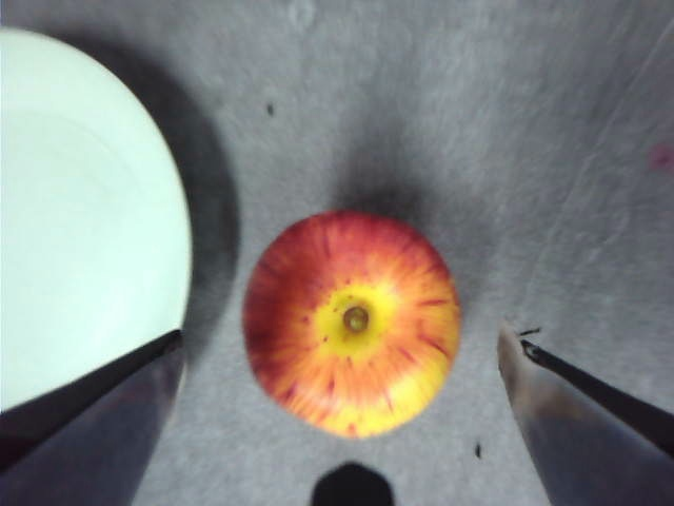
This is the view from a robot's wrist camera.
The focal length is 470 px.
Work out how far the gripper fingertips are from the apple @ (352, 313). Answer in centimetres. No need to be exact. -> 1 cm
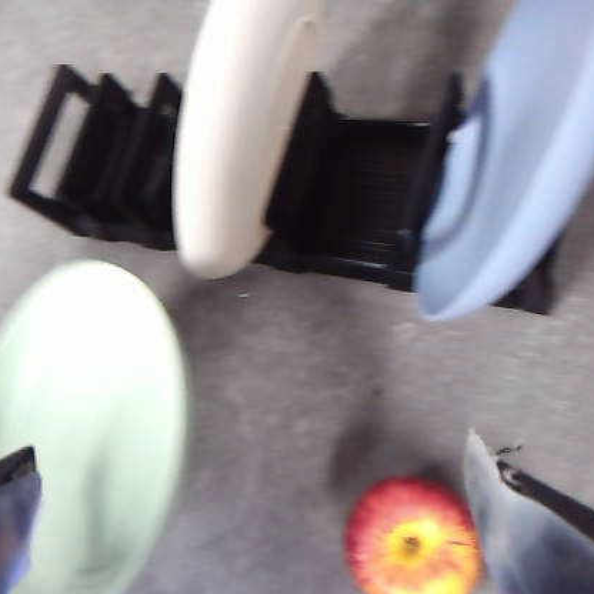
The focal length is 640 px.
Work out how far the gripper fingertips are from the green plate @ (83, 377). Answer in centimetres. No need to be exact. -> 29 cm
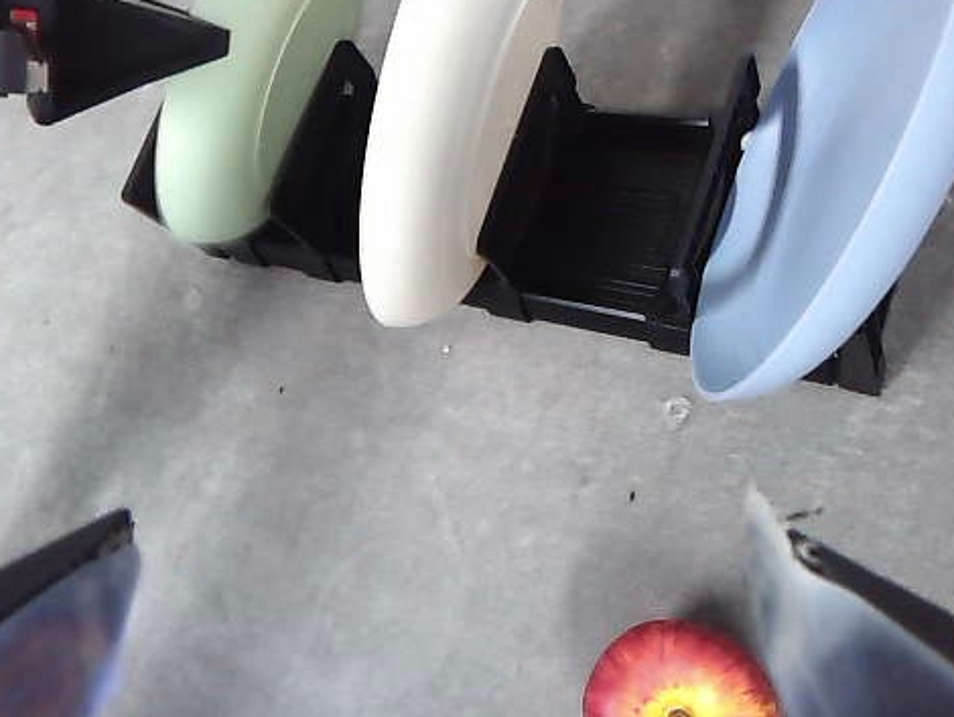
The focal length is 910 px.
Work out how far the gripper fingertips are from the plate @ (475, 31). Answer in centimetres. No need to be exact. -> 23 cm
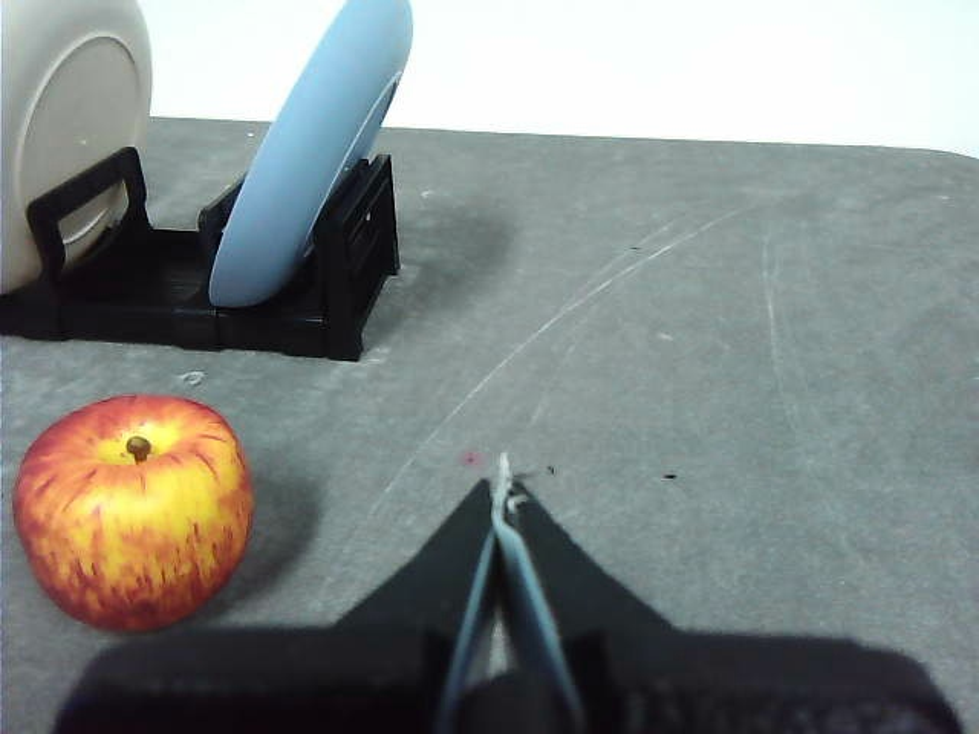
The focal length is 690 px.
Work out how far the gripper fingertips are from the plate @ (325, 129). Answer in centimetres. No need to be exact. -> 22 cm
